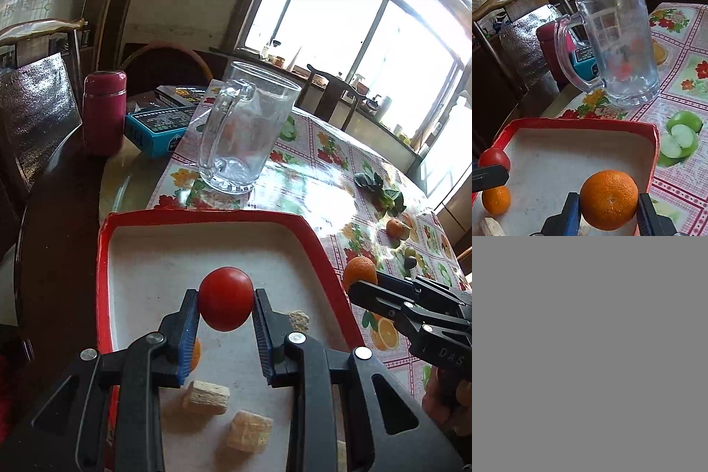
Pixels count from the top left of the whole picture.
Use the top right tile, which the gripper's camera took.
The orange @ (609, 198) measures 3 cm across.
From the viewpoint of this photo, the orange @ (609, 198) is 11 cm away.
